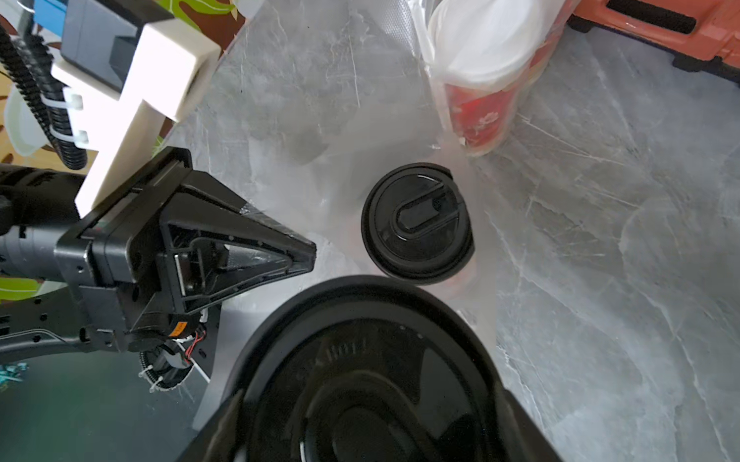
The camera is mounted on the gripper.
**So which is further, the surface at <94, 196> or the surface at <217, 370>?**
Probably the surface at <217, 370>.

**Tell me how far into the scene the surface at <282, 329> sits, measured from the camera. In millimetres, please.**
Approximately 96 mm.

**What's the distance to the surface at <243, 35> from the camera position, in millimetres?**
Close to 582 mm.

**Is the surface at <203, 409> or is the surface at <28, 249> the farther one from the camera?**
The surface at <203, 409> is deeper.

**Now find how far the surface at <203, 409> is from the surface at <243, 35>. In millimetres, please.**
It's about 570 mm.

